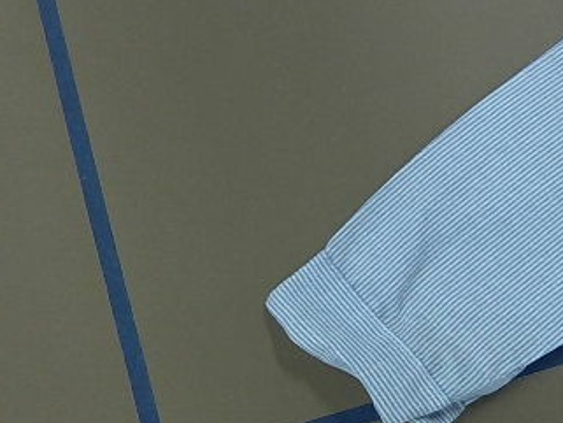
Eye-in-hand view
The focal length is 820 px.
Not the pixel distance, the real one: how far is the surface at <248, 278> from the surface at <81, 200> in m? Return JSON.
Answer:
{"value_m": 0.10}
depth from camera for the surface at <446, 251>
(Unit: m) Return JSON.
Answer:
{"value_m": 0.44}
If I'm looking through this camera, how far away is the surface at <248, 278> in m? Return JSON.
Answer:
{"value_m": 0.45}
